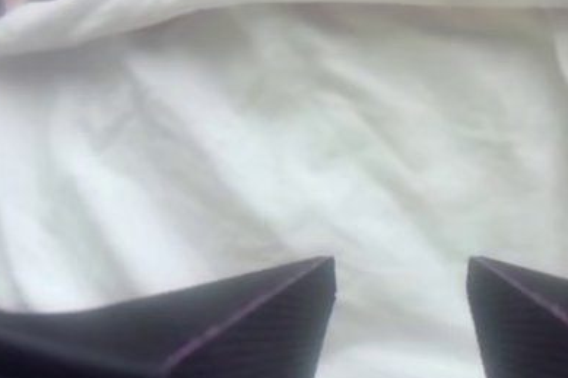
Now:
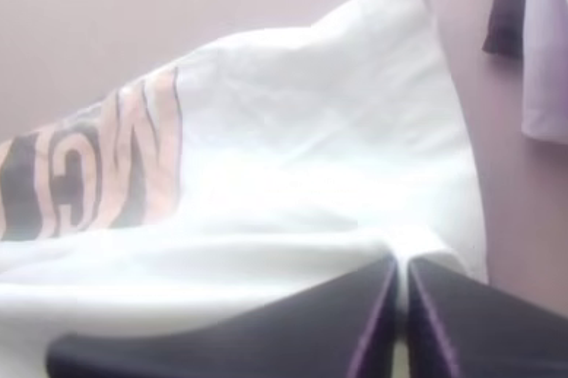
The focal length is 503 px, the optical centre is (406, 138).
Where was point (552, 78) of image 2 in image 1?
out of view
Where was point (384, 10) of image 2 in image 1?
out of view
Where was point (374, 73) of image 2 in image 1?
out of view
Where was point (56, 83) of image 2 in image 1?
out of view
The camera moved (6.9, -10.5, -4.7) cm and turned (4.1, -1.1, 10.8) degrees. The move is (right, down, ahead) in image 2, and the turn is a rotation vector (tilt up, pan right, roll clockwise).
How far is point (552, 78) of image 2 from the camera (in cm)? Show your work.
Match in image 1: out of view, so can't triangulate
Estimated depth ~ 21.4 cm
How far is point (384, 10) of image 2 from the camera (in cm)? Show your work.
Match in image 1: out of view, so can't triangulate
Estimated depth ~ 23.1 cm
